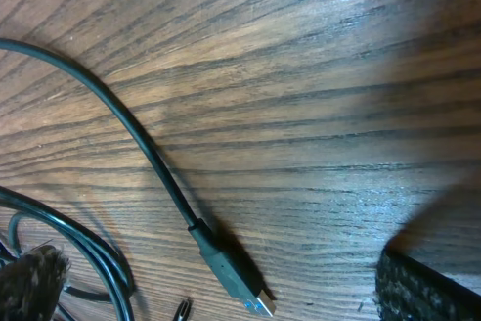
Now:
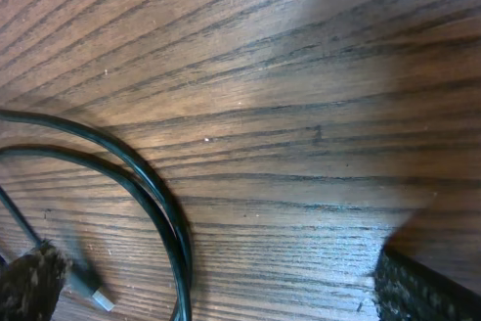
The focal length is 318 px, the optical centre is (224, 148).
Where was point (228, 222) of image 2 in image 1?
[73, 200]
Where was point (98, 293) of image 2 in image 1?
hidden
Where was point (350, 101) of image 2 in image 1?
[93, 120]
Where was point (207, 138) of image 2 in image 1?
[40, 145]
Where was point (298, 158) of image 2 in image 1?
[86, 156]
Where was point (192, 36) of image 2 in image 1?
[4, 78]
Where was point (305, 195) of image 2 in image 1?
[99, 180]
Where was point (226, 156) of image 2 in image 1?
[53, 156]
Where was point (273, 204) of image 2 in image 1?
[88, 187]
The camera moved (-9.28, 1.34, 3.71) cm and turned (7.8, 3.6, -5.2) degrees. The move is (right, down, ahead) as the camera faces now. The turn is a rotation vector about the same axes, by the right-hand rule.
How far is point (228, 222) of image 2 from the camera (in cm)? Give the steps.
In image 1: (73, 200)
Lens distortion: small
Corrected for the turn = (73, 200) rotated by (-7.8, -3.6, 5.2) degrees = (36, 232)
Shift in x = 36 − 228 = -192 px
Pixels from centre = 36 − 224 = -188 px
Depth = (focal length × move right − pixels from centre × move ahead) / shift = (318 × (-9.28) − (-188) × 3.71) / (-192) = (-2951.04 − (-697.48)) / (-192) = -2253.56 / (-192) = 11.7 cm
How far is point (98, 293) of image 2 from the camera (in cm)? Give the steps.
In image 1: hidden, so can't triangulate
Estimated depth ≈ 16.7 cm
